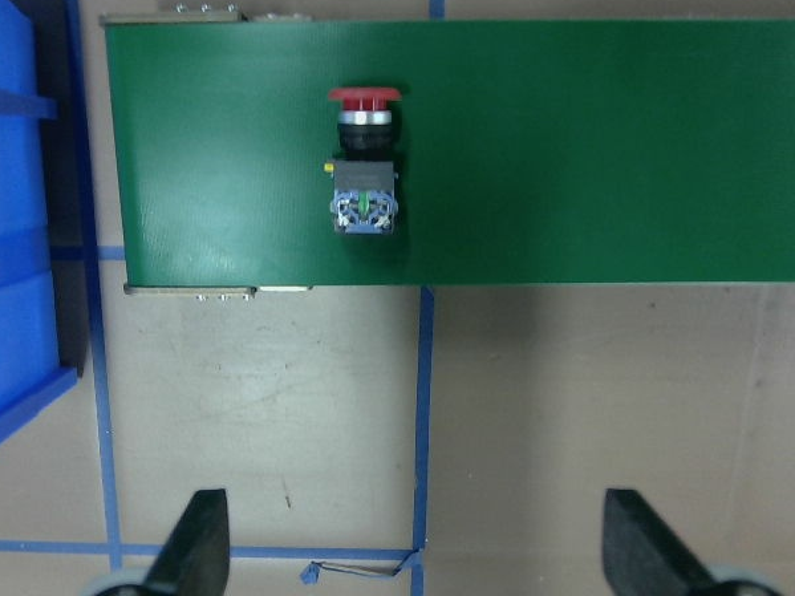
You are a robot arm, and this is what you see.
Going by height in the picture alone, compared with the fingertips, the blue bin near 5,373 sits higher.
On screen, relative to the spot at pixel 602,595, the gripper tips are higher.
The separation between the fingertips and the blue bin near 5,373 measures 33 cm.
